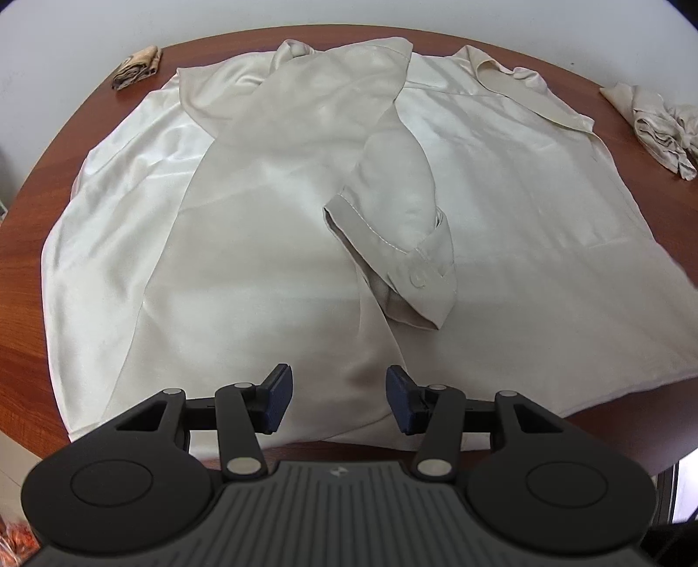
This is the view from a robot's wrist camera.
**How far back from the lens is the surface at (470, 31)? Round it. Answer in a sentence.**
From the viewpoint of this photo, the surface at (470, 31) is 43cm away.

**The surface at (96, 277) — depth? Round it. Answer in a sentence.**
The depth of the surface at (96, 277) is 21cm.

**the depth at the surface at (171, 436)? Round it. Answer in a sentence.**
The camera sees the surface at (171, 436) at a depth of 7cm.

